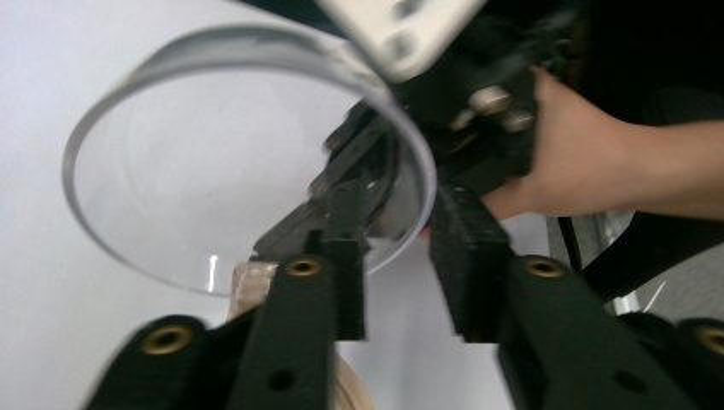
Estimate the true distance between the surface at (x=36, y=234) and the surface at (x=499, y=48). Answer in a sentence. -> As the crow flies, the surface at (x=36, y=234) to the surface at (x=499, y=48) is 25.0 centimetres.
Range to the surface at (x=395, y=33)? Answer in a sentence. -> The depth of the surface at (x=395, y=33) is 9.9 centimetres.
Estimate the distance from the camera to the surface at (x=359, y=255). Answer in a sentence. -> The depth of the surface at (x=359, y=255) is 8.0 centimetres.
Figure out whether the surface at (x=379, y=159) or the surface at (x=36, y=234) is nearer the camera. Answer in a sentence. -> Of the surface at (x=36, y=234) and the surface at (x=379, y=159), the one in front from the camera's view is the surface at (x=379, y=159).
Of the surface at (x=499, y=48) and the surface at (x=441, y=393), which is a longer way from the camera? Answer in a sentence. -> Between the surface at (x=499, y=48) and the surface at (x=441, y=393), the object deeper in the scene is the surface at (x=441, y=393).
How far off is the surface at (x=434, y=366) from whoever took this picture? Answer in a sentence. -> The surface at (x=434, y=366) sits 22.5 centimetres from the camera.
